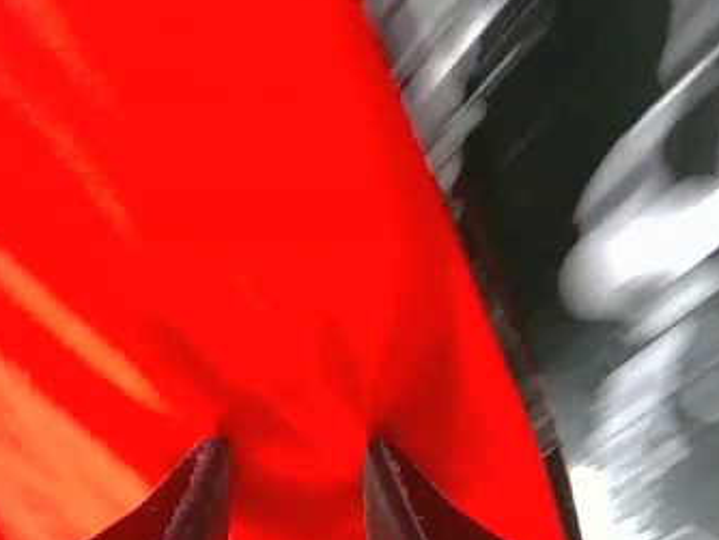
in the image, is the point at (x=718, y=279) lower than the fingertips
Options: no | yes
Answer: no
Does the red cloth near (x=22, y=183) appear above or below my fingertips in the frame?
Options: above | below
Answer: above
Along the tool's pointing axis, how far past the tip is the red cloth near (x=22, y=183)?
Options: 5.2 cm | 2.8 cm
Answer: 2.8 cm
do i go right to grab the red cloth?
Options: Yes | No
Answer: No
